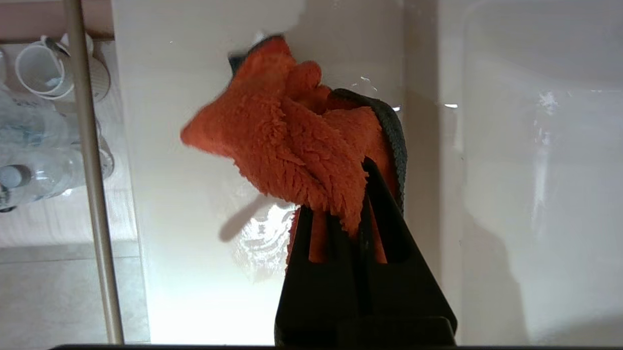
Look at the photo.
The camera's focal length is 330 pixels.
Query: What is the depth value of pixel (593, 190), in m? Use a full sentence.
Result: Pixel (593, 190) sits 0.319 m from the camera.
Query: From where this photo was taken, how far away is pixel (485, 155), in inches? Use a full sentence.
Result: Pixel (485, 155) sits 11.8 in from the camera.
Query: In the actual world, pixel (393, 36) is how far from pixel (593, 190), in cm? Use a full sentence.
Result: The straight-line distance between pixel (393, 36) and pixel (593, 190) is 25.7 cm.
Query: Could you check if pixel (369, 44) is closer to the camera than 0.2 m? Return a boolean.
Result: False
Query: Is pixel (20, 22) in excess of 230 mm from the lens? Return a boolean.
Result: True
